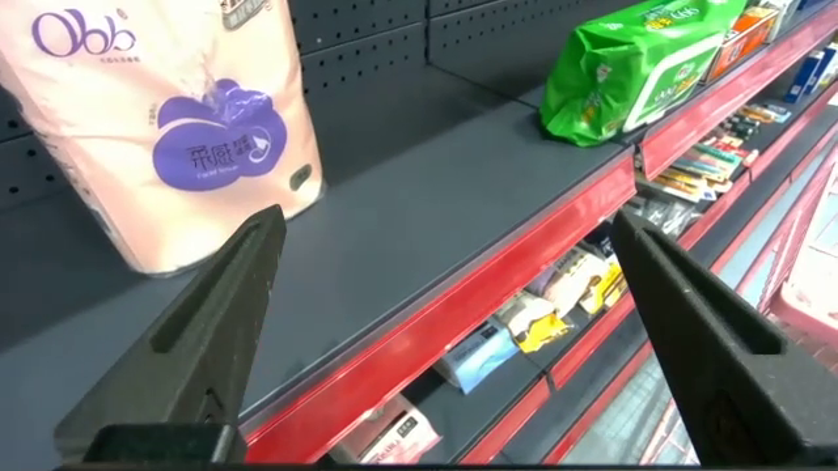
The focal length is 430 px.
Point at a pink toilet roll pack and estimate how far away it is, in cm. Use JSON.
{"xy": [183, 131], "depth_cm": 25.8}
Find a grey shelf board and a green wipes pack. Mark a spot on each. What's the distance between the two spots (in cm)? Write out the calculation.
Grey shelf board: at (432, 196), depth ≈ 36.6 cm
Green wipes pack: at (643, 72), depth ≈ 36.1 cm
Difference across the image ≈ 20.6 cm
Depth difference = 36.6 - 36.1 = 0.5 cm
Total distance = sqrt(difference across the image^2 + depth difference^2) = sqrt(20.6^2 + 0.5^2) = 20.6 cm
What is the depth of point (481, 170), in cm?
39.4
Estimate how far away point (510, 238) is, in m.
0.329
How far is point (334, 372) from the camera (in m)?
0.254
